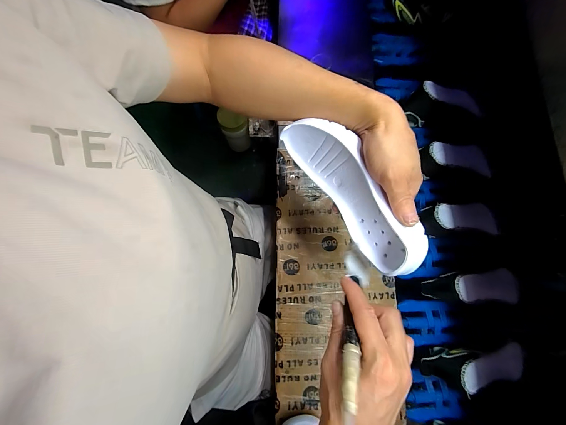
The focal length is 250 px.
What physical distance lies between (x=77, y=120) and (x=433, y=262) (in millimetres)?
662

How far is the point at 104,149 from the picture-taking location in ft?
0.602

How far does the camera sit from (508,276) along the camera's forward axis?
0.514 metres

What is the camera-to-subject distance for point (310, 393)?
1.539ft

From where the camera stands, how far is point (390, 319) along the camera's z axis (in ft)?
0.802

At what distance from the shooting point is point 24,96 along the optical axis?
0.514 ft

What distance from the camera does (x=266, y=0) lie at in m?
0.790

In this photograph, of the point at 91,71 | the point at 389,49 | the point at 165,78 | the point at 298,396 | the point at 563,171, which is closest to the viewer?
the point at 91,71

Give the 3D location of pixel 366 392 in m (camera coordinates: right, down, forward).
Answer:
(0.067, 0.145, 0.201)

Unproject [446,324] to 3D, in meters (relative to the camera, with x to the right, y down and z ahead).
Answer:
(0.350, 0.241, 0.537)

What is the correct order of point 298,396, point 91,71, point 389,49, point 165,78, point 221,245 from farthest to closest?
point 389,49 > point 298,396 > point 221,245 > point 165,78 > point 91,71

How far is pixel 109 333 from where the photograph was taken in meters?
0.179

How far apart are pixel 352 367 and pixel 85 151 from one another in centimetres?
26.1

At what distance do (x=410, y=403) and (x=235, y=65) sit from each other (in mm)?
676

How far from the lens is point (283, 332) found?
1.623 feet

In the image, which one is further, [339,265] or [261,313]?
[261,313]

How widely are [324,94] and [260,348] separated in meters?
0.533

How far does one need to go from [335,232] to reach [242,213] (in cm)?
21.7

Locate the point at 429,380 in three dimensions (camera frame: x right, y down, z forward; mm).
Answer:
(310, 354, 528)

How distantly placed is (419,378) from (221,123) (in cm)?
73.7

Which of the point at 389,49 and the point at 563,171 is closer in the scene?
the point at 563,171

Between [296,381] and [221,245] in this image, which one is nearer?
[221,245]

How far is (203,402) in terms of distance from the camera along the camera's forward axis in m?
0.492
